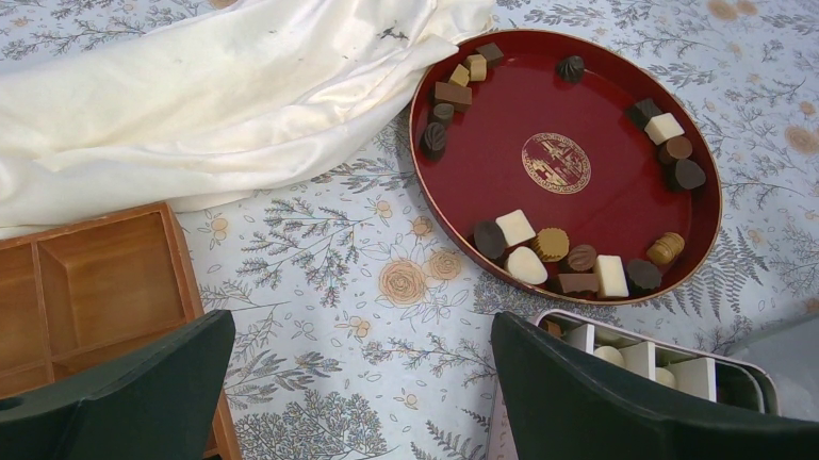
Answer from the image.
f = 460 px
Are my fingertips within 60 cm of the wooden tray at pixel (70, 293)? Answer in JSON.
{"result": true}
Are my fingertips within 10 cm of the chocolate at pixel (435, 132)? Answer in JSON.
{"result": false}
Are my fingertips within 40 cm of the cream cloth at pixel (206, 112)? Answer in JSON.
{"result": true}
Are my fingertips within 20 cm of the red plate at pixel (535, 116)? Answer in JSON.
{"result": false}
